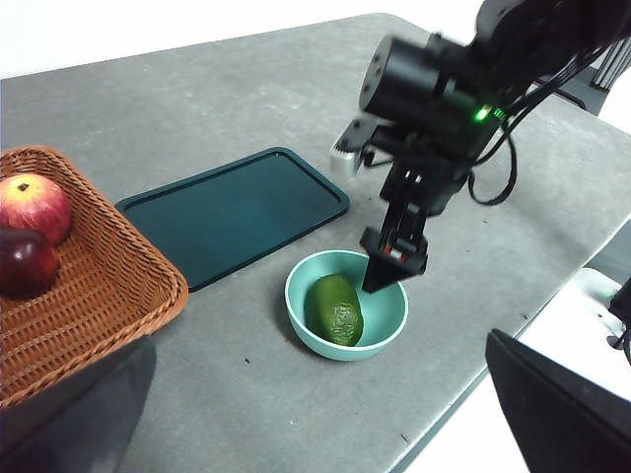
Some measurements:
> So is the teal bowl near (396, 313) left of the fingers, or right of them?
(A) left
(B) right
(B)
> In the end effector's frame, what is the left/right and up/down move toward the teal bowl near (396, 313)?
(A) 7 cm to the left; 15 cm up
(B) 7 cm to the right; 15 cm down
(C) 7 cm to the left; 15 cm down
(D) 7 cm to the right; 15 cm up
(B)
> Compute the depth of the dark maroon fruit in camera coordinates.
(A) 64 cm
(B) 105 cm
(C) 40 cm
(C)
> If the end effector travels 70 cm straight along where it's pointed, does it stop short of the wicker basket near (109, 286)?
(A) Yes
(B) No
(B)
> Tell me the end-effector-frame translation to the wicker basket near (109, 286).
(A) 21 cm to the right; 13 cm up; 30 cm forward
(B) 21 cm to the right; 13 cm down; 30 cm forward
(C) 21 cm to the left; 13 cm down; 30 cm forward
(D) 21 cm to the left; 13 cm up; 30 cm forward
(C)
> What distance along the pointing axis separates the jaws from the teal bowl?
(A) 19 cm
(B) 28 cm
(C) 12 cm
(B)
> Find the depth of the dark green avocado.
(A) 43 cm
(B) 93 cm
(A)
